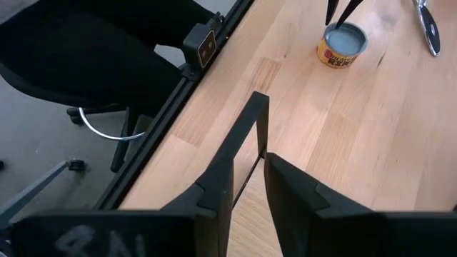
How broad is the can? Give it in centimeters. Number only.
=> 5.9
